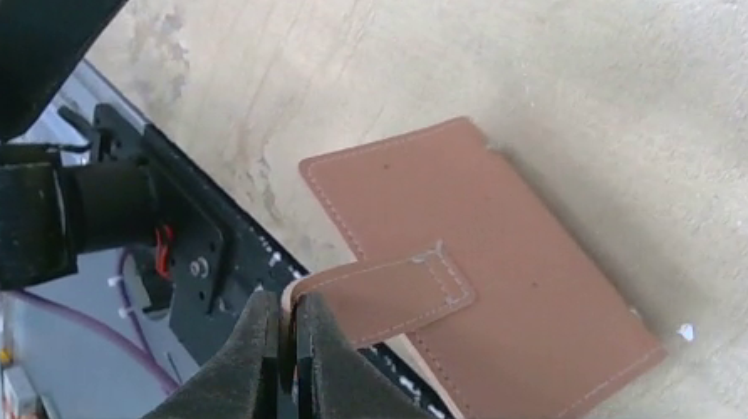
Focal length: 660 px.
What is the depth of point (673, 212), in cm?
21.5
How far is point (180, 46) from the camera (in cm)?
43.8
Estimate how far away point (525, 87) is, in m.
0.249
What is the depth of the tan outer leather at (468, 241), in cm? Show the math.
Physical size ≈ 11.0 cm
Endpoints: (400, 136), (581, 414)
Size in the image = sqrt((581 - 400)^2 + (414 - 136)^2) = 332 px
Distance from the camera = focal length * physical size / size in the image = 660 * 11.0 / 332 = 21.9 cm
